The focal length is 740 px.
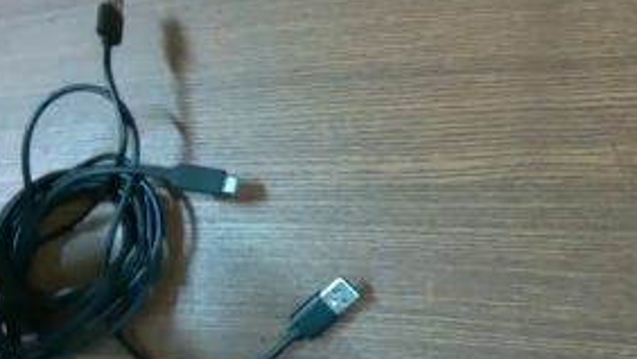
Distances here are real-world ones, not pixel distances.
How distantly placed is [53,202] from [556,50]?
25.6 centimetres

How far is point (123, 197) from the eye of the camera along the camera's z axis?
36.4 centimetres

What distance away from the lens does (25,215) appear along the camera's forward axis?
0.386 metres

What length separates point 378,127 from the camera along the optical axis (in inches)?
13.38

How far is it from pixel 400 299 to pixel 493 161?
2.84 inches

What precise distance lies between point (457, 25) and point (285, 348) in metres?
0.167

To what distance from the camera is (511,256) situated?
0.980 feet

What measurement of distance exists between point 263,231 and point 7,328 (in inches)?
5.02

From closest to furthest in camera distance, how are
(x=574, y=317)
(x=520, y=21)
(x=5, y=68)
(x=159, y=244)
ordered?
(x=574, y=317) < (x=520, y=21) < (x=159, y=244) < (x=5, y=68)

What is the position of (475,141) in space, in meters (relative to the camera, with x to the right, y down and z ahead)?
(0.070, -0.017, 0.320)

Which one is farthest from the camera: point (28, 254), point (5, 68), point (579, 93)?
point (5, 68)

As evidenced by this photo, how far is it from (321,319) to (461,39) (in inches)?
5.60

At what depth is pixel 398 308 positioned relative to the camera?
1.022 feet

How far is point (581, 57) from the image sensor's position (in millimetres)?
311

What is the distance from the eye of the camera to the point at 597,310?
27.8 centimetres

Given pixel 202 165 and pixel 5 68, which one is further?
pixel 5 68

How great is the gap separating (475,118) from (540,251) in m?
0.068

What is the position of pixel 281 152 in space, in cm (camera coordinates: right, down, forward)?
(-1.6, -1.3, 35.7)

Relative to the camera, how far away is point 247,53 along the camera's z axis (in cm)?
38.1

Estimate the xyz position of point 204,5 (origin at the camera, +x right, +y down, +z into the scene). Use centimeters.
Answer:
(-5.7, -9.0, 40.0)

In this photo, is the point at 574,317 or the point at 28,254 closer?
the point at 574,317

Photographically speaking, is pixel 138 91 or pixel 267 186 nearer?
pixel 267 186

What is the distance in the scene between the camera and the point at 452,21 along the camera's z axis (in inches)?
13.42
